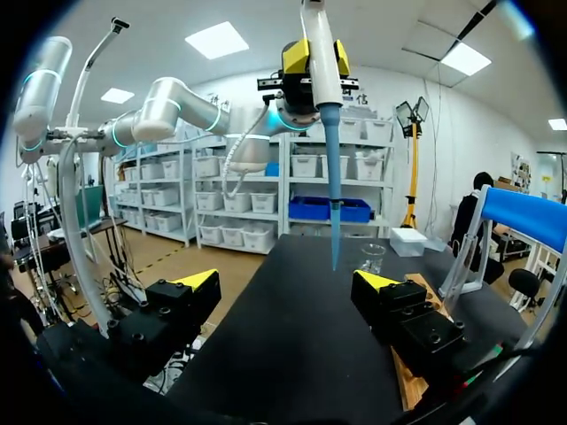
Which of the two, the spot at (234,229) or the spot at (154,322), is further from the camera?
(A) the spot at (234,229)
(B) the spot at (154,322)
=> A
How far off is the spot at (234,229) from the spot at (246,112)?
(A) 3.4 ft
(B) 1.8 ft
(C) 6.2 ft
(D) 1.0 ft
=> C
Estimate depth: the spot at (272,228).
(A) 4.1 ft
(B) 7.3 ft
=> B
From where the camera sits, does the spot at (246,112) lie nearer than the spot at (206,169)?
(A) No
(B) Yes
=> B
